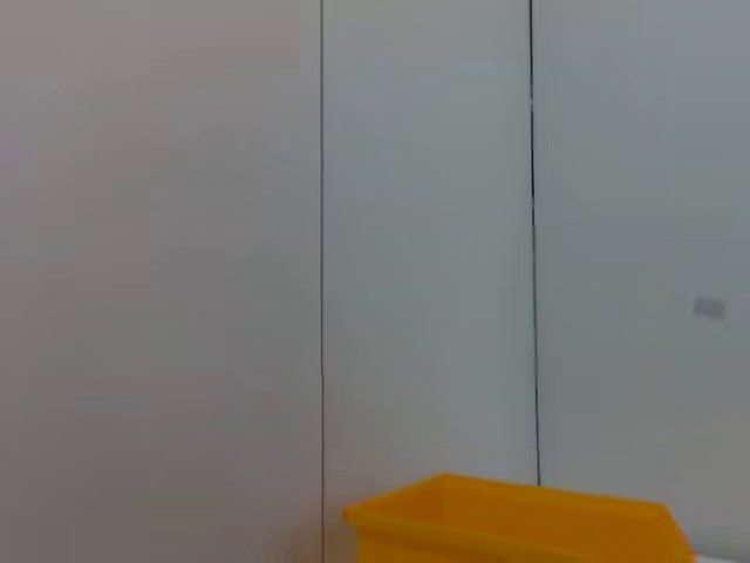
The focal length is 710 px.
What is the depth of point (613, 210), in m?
0.854
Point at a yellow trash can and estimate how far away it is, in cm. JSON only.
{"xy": [517, 521], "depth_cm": 56.2}
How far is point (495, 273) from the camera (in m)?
0.825
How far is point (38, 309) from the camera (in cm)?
39.6
